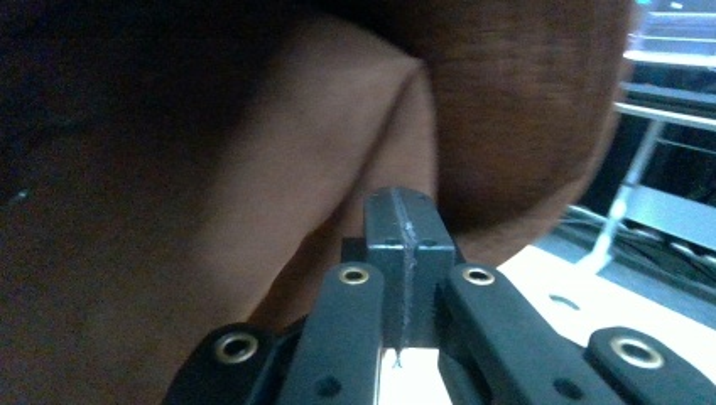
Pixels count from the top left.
### Is the point at (561,294) less than 810 mm out from the lens?
Yes.

### If you measured straight from the point at (650,37) to the point at (563,318) with a ruler, what would you get, in millimeters? Use a full sentence.
In the real scene, the point at (650,37) and the point at (563,318) are separated by 1380 mm, point to point.

### How far is the point at (563,318) from me, looking through this camera, in millimeters? Use a full sentence.
Along the camera's viewing axis, the point at (563,318) is 434 mm out.

### Which of the two, the point at (681,117) or the point at (402,230), is further from the camera? Use a full sentence.
Between the point at (681,117) and the point at (402,230), the more distant from the lens is the point at (681,117).

### Depth reading at the point at (694,301), in millimeters? Use a full sentence.
The camera sees the point at (694,301) at a depth of 1431 mm.

### Give me the range from the camera to the point at (650,37). In millimeters, please. Use a full sentence.
The camera sees the point at (650,37) at a depth of 1296 mm.

